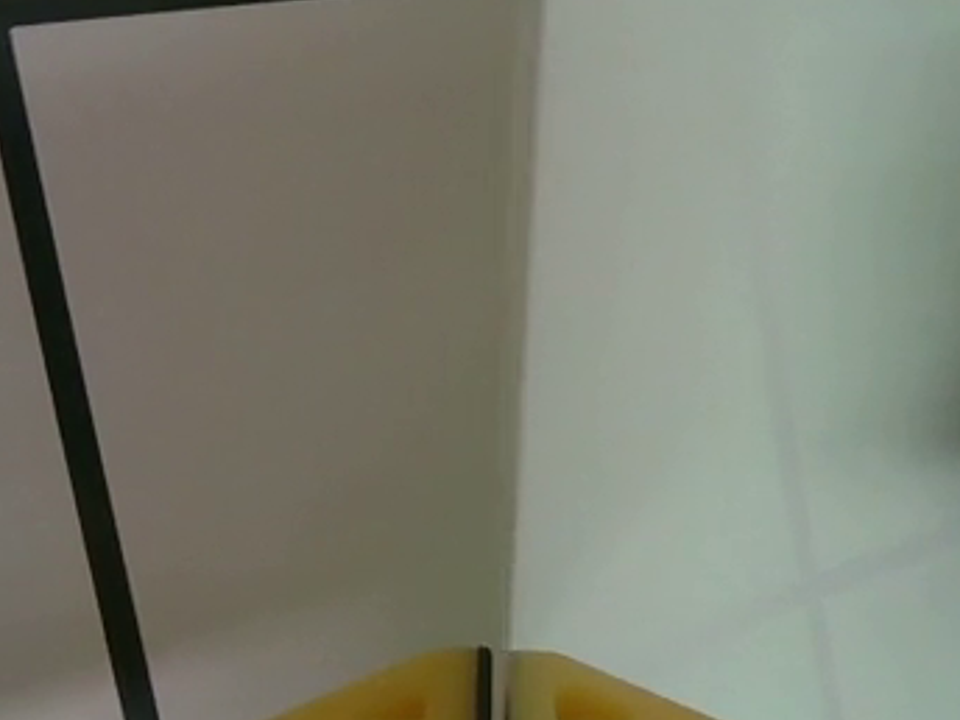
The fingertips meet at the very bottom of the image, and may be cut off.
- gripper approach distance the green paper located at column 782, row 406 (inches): 3
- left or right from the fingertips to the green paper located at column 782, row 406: right
